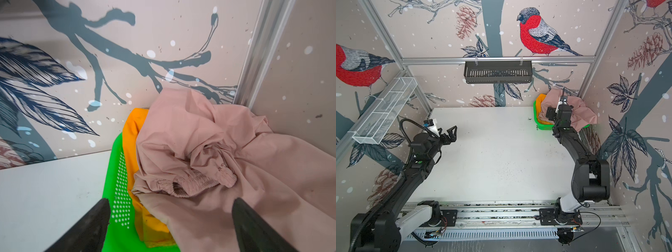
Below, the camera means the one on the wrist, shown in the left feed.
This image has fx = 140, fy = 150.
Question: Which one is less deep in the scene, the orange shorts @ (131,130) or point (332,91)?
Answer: Pretty sure it's point (332,91).

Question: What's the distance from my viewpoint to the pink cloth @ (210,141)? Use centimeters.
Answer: It's about 30.5 cm away.

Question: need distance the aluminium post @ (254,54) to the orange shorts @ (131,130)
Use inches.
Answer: Roughly 12.9 in.

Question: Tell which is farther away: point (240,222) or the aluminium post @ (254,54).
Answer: The more distant is the aluminium post @ (254,54).

